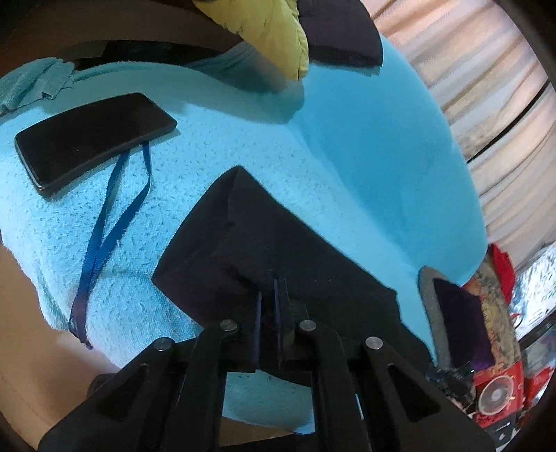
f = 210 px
The distance from the camera to the surface at x=269, y=102 comes out to 52.6 centimetres.
From the viewpoint of this photo, the surface at x=432, y=203 is 62.4 centimetres away.
Measured in 3D, the distance from the surface at x=204, y=348 to the surface at x=434, y=114 is 82.2 centimetres.
Looking at the surface at x=204, y=348 and the surface at x=90, y=239, the one further back is the surface at x=90, y=239.
The distance from the camera to the surface at x=120, y=75 is 18.1 centimetres.
The estimated depth of the surface at x=434, y=114 from the camera is 47.5 centimetres.
distance from the surface at x=252, y=322 to the surface at x=120, y=75 is roughly 32.6 centimetres
The surface at x=252, y=322 has a depth from the camera of 8.3 centimetres.
